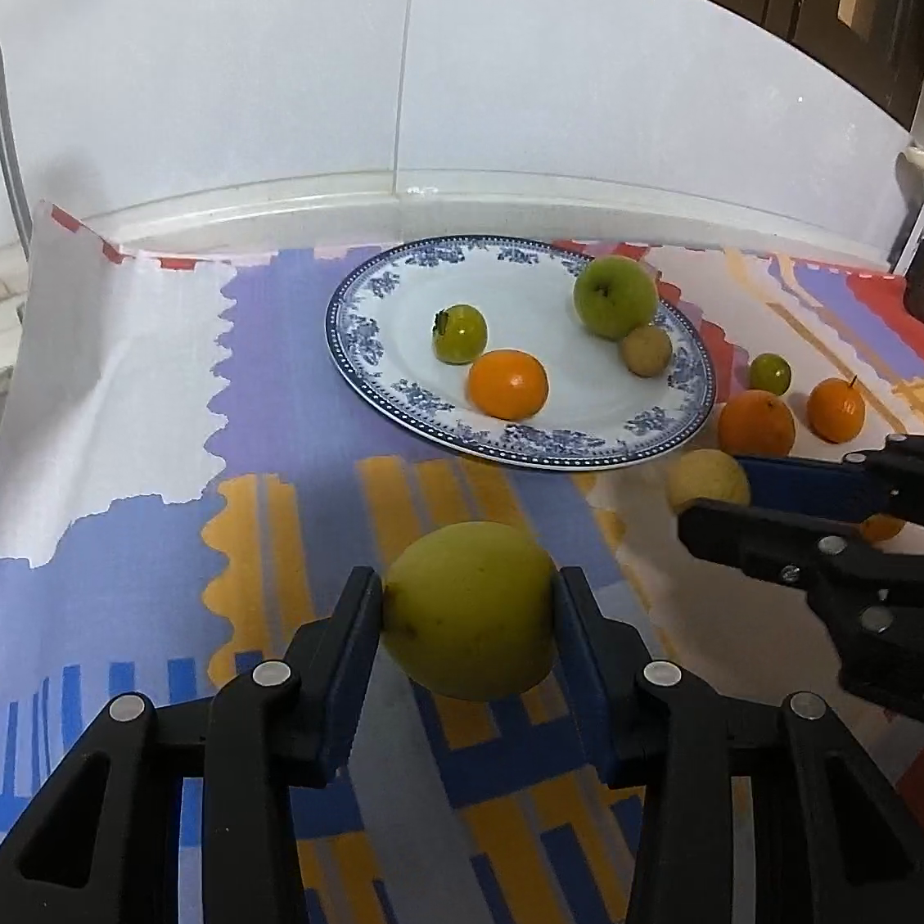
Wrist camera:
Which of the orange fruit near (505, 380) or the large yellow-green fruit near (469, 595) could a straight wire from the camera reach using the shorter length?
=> the large yellow-green fruit
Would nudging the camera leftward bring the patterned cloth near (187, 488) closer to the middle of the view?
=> yes
